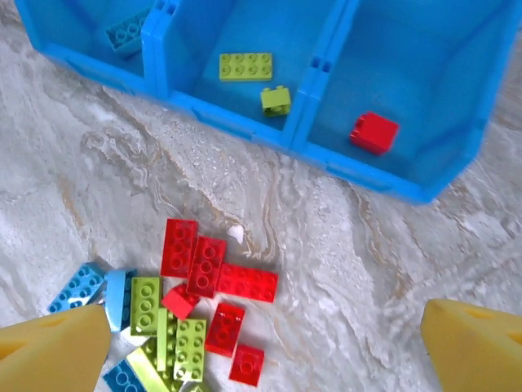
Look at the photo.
- How does the arm need to move the fingertips, in the gripper frame, to reach the blue tray located at column 220, row 116, in metres? Number only. Use signs: + is right and up and forward.
= (-0.044, 0.005, 0.270)
- What distance is the single red brick located at column 374, row 132 from the robot's fingertips, in metres? Number only.
= 0.305
- How far does the camera sit from the blue brick located at column 126, row 33, in metres? Number only.
= 0.389
- Measure the sideways offset of the blue brick located at column 126, row 33 from the jaws. I need it in metres. Number only. Positive means right.
= -0.166
